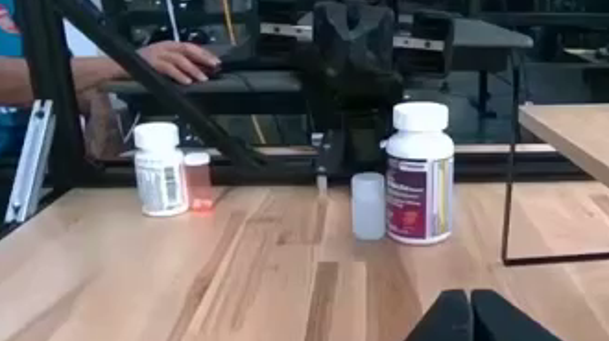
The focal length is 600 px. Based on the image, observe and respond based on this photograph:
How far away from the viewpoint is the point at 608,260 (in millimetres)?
513

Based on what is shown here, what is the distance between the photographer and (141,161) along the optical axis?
2.216 ft

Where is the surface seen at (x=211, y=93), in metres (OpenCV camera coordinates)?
(-0.162, -0.140, 1.149)

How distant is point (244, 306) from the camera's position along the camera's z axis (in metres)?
0.487

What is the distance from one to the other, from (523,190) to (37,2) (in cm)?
59.3

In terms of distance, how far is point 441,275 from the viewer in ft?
1.677

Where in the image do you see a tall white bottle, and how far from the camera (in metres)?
(421, 172), 0.550 metres

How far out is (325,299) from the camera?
0.489 metres

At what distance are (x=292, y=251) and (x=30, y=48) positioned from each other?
15.67 inches

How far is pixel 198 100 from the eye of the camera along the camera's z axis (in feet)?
3.783

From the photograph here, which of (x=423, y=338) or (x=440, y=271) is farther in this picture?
(x=440, y=271)

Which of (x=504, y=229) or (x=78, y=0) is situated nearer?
(x=504, y=229)

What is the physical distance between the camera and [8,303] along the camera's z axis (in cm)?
51.9

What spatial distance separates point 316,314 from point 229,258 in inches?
5.29

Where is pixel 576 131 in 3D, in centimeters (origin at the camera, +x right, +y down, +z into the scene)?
(18.7, -2.8, 38.5)

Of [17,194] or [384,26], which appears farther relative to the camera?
[17,194]

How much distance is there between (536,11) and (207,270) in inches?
131.95

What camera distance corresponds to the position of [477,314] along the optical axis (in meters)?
0.088
